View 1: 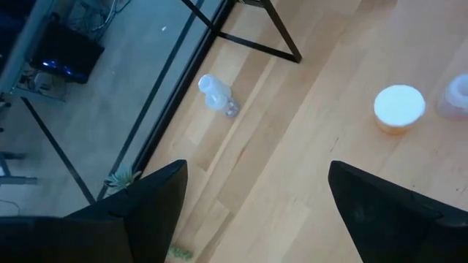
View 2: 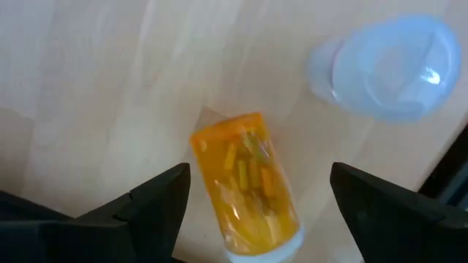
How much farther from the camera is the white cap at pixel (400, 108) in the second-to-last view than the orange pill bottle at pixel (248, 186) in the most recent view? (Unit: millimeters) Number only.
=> 139
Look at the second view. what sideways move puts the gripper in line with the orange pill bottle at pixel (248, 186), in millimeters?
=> 5 left
